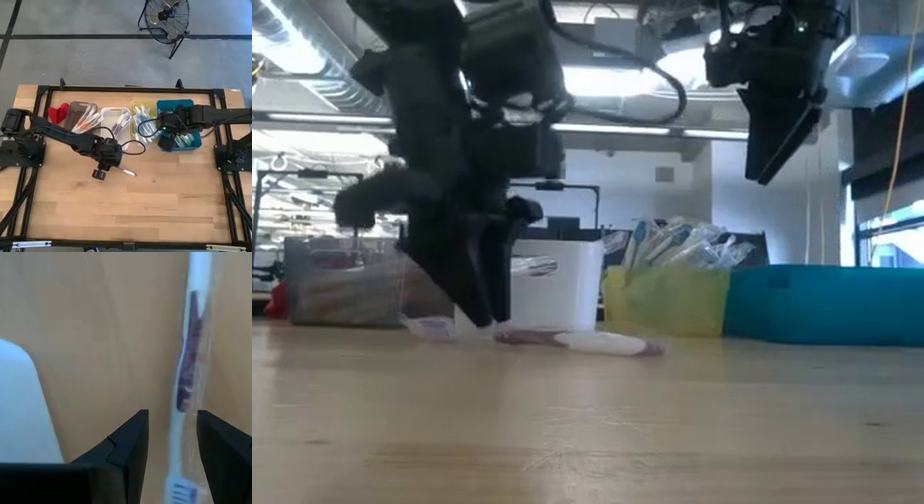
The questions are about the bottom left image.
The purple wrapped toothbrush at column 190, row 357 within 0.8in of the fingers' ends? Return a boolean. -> false
